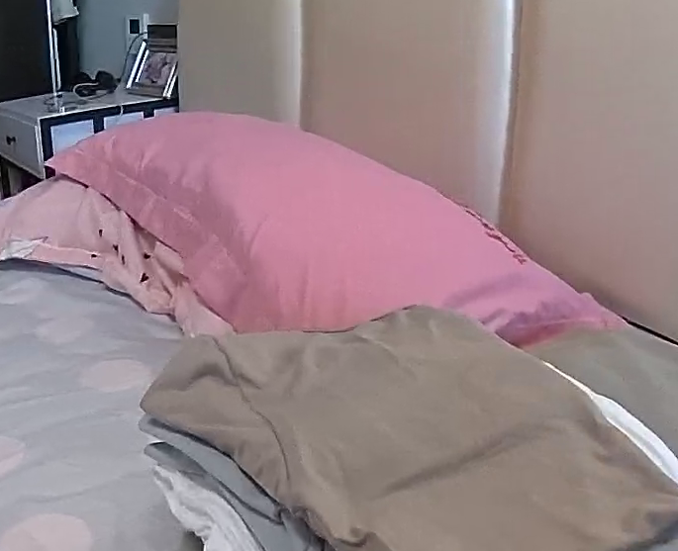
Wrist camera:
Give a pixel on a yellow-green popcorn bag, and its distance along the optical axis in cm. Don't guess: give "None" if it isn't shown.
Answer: None
Where in the image do you see a cream padded headboard, and how far from the camera (in cm)? Don't guess: give "None" if it isn't shown.
Answer: <655, 79>, 79.6 cm
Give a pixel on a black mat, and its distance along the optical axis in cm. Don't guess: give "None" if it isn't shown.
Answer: None
Now find how far the spot at <21, 103> is from the spot at <340, 101>.
Answer: Roughly 103.4 cm.
